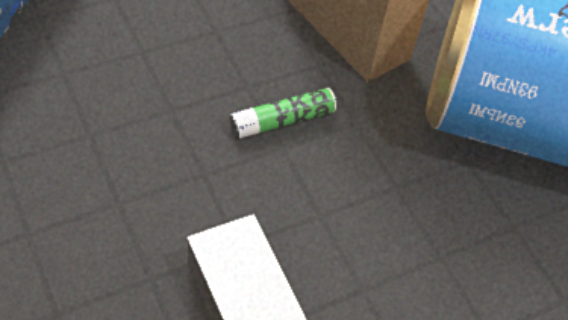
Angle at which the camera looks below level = 55°
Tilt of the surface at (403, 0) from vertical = 0°
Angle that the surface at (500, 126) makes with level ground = 87°
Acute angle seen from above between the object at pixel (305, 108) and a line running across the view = 23°
